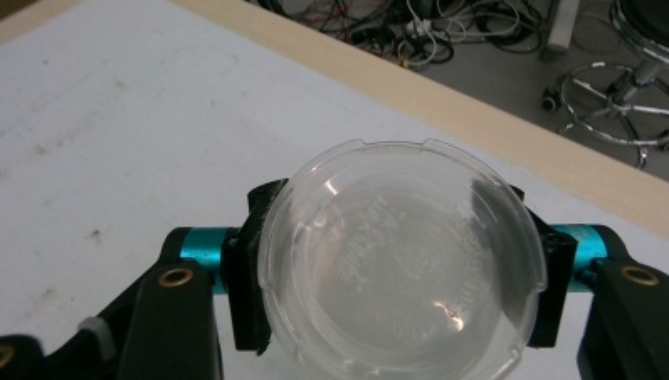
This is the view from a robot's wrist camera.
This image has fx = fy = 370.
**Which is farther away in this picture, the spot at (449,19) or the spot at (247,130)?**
The spot at (449,19).

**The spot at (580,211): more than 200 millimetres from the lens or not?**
Yes.

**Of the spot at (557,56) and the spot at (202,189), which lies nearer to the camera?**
The spot at (202,189).

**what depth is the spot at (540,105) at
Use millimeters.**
1222 millimetres.

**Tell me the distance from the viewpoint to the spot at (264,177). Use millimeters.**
312 millimetres.

